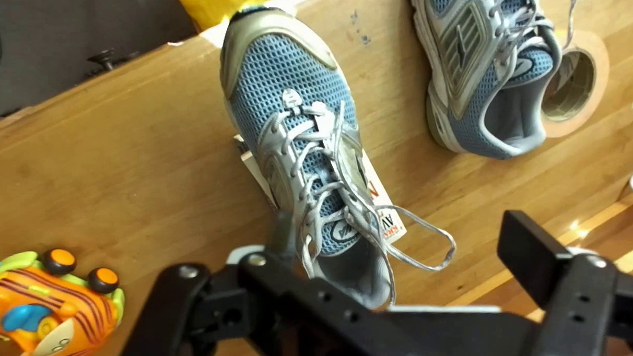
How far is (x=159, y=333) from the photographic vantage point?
0.085 meters

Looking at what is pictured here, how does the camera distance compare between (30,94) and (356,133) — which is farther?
(30,94)

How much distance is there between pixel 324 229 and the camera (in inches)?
11.32

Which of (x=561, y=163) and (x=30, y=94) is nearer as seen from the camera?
(x=561, y=163)

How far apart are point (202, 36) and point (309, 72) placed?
0.132m

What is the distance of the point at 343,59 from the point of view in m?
0.392

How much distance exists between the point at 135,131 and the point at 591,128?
574mm

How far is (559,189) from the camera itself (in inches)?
21.53

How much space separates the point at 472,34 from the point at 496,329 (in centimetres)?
32.2

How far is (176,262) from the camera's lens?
0.420m

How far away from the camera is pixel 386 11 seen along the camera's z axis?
0.388m

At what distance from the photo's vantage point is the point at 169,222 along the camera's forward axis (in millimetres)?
402

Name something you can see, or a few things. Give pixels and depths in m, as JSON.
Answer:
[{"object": "orange toy car", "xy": [60, 300], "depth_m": 0.350}]

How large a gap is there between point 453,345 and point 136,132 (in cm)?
35.1

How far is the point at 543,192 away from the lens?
54.1 centimetres

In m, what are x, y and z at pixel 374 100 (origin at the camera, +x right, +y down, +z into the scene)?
(0.064, -0.085, 0.418)

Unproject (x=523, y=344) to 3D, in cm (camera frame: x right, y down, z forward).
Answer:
(4.5, 3.7, 8.3)

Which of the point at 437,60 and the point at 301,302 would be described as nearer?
the point at 301,302
